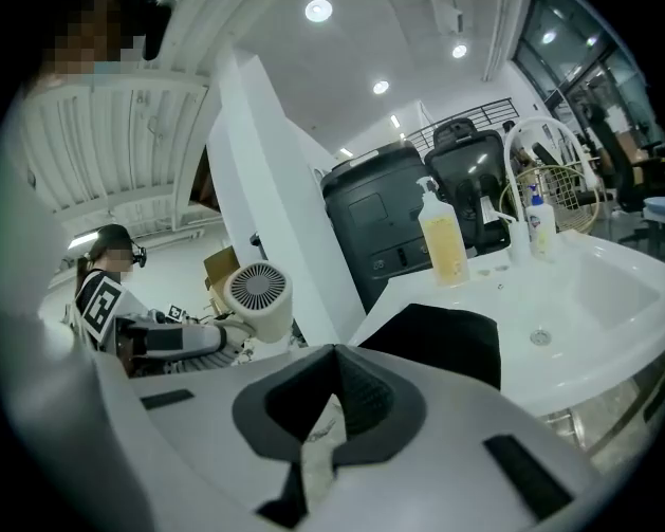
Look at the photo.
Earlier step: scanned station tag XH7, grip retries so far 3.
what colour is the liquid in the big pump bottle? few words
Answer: yellow-orange
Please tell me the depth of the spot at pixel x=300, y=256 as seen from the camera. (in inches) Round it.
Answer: 22
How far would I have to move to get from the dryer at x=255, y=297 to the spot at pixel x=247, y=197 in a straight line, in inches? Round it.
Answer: 26
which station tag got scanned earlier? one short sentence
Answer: The station tag scanned earlier was XH7.
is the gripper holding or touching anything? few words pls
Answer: can't tell; pale strip visible between jaws
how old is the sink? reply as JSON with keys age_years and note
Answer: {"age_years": null, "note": "can't tell the sink's age from a photo"}
